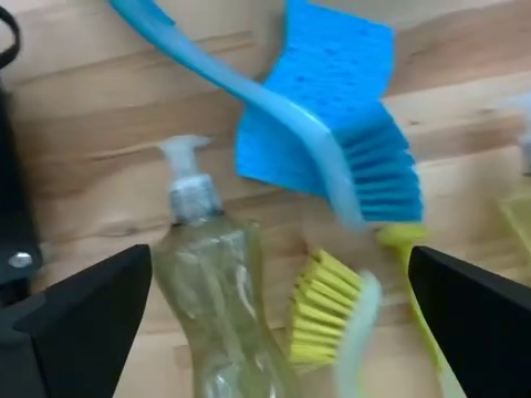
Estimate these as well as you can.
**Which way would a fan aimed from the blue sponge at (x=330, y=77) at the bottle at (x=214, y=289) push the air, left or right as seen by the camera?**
Left

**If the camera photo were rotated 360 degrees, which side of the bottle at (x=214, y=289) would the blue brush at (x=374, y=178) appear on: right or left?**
Right

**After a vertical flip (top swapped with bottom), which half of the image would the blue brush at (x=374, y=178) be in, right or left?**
Right

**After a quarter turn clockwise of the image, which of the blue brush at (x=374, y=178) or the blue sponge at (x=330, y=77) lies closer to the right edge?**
The blue sponge

